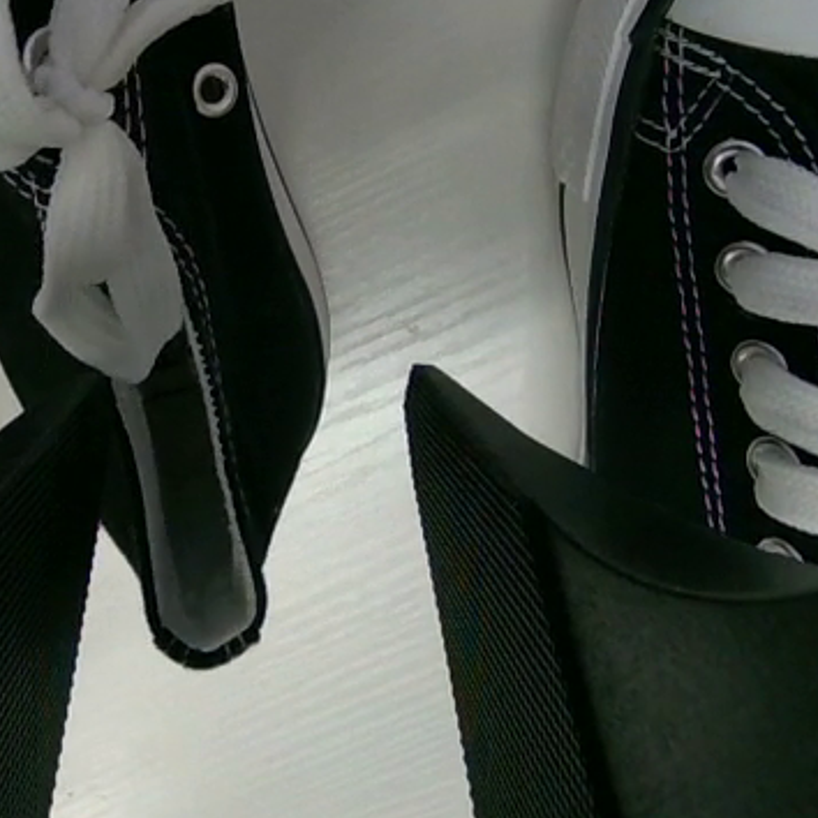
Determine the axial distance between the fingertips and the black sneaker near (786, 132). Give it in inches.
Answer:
Still 1.1 in.
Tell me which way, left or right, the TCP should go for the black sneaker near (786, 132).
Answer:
Right, no doubt.
